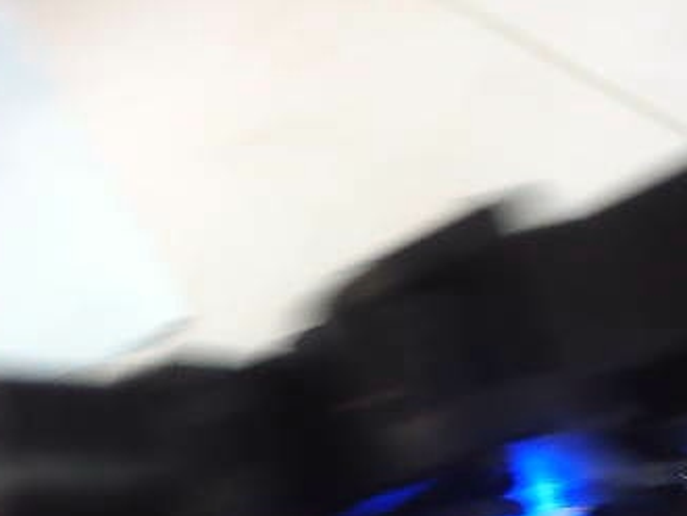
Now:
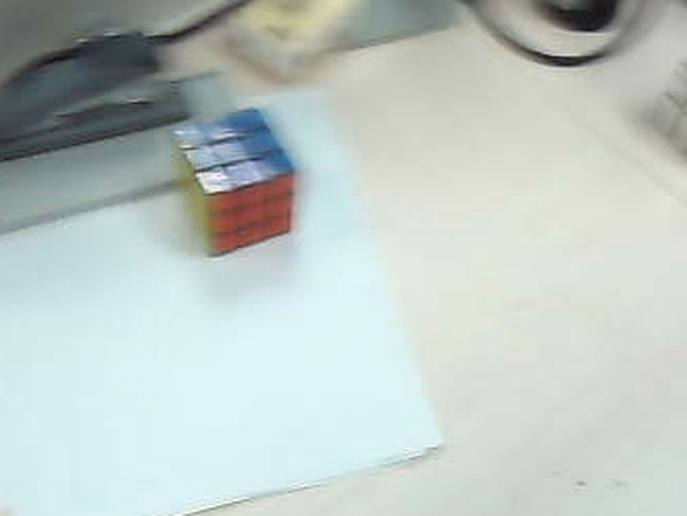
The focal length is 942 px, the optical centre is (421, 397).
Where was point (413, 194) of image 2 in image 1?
[97, 32]
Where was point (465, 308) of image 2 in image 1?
[179, 156]
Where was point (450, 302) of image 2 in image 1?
[161, 152]
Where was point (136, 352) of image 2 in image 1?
out of view
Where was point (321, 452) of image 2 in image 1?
[35, 355]
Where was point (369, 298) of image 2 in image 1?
[64, 166]
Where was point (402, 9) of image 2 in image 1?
out of view
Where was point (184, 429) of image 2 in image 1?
out of view
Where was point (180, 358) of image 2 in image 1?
out of view
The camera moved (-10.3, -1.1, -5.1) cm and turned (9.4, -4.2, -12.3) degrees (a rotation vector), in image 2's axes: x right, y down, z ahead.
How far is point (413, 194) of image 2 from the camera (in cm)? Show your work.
Same point in image 1: (97, 32)
Lens distortion: small
Without the rotation = (97, 32) rotated by (-9.4, 4.2, 12.3) degrees = (249, 156)
Shift in x = 249 - 413 = -164 px
Pixels from centre = 249 - 421 = -172 px
Depth = (focal length × move right - pixels from centre × move ahead) / shift = (942 × (-10.3) - (-172) × (-5.1)) / (-164) = (-9702.6 - 877.2) / (-164) = -10579.8 / (-164) = 64.5 cm
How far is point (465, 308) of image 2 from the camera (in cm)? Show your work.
Same point in image 1: (179, 156)
Lens distortion: small
Without the rotation = (179, 156) rotated by (-9.4, 4.2, 12.3) degrees = (295, 280)
Shift in x = 295 - 465 = -170 px
Pixels from centre = 295 - 421 = -126 px
Depth = (focal length × move right - pixels from centre × move ahead) / shift = (942 × (-10.3) - (-126) × (-5.1)) / (-170) = (-9702.6 - 642.6) / (-170) = -10345.2 / (-170) = 60.9 cm
